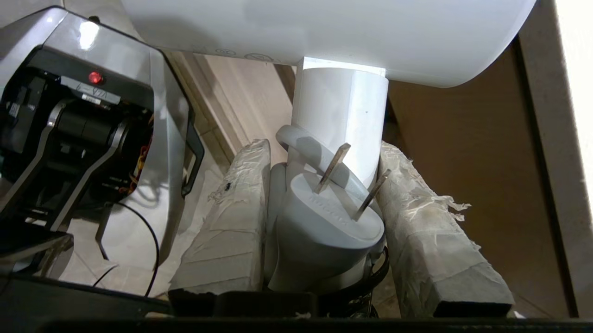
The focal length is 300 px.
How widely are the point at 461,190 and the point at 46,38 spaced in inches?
36.06

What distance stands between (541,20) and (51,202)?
0.973 metres

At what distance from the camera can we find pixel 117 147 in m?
0.760

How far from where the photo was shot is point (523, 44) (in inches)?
12.24

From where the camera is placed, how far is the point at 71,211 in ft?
2.322

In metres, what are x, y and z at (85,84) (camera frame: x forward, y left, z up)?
(0.687, 0.484, 0.193)

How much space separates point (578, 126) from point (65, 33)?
35.70 inches

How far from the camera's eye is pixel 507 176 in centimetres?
43.6

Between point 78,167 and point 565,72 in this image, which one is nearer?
point 565,72

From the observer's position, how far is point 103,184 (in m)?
0.815

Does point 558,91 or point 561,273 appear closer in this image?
point 558,91

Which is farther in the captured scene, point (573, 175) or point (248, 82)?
point (248, 82)

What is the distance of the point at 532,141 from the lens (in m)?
0.363

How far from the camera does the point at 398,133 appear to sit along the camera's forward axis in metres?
0.688

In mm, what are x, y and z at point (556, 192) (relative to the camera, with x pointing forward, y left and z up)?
(360, -314, -29)

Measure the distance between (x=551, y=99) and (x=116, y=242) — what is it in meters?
0.904

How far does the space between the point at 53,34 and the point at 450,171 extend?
2.879 ft

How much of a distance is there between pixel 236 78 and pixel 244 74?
0.073ft

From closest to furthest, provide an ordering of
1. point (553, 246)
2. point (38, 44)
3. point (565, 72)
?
point (565, 72) → point (553, 246) → point (38, 44)

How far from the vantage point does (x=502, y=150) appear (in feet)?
1.373

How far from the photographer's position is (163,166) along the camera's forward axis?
2.486ft

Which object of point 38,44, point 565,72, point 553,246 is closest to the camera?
point 565,72

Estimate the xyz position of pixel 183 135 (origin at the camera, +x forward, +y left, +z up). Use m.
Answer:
(0.770, 0.291, 0.085)
